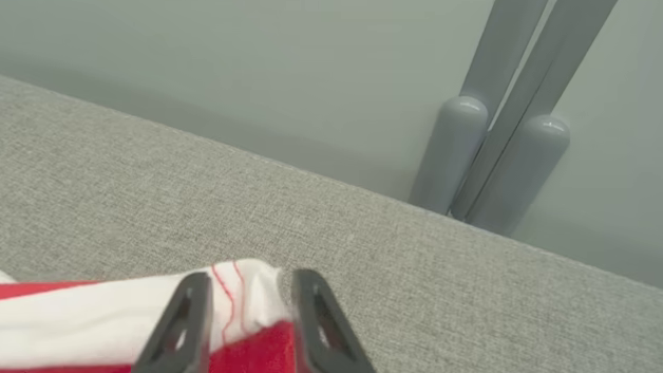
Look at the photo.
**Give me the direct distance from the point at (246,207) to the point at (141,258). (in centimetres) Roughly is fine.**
about 5 centimetres

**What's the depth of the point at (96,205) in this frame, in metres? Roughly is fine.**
about 0.20 metres

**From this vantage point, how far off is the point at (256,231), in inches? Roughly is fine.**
about 8 inches

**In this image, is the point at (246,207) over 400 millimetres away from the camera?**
no

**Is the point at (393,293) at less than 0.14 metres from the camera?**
no

